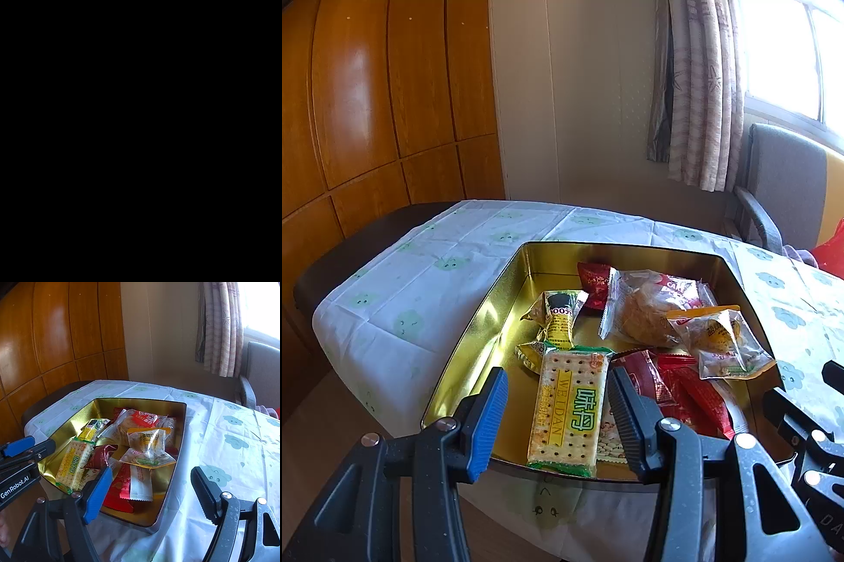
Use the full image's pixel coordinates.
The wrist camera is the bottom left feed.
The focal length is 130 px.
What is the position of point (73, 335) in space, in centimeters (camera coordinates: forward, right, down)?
(100.8, -68.8, -88.4)

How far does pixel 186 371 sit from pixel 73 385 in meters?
1.130

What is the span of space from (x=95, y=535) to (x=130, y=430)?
193 millimetres

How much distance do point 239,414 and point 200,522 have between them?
0.367 m

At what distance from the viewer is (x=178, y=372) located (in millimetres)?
1384

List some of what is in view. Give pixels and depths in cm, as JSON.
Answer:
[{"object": "dark red wrapper", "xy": [100, 456], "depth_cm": 20.4}, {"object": "small pastry bag", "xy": [150, 443], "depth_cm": 19.4}, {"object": "tablecloth", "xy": [249, 454], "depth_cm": 21.8}]

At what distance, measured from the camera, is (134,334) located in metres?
1.463

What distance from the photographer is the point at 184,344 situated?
3.851ft

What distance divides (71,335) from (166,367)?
1.130 metres

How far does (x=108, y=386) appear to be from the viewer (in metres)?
0.668

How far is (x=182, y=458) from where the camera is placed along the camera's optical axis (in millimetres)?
230

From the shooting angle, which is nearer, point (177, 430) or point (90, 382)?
point (177, 430)

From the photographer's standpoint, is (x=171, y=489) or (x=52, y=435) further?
(x=52, y=435)

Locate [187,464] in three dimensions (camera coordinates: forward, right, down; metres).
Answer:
(0.218, 0.084, 0.076)

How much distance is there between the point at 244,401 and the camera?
530mm

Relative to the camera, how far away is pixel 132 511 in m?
0.158

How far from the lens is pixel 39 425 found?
432 millimetres

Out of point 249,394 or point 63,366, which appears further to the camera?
point 63,366
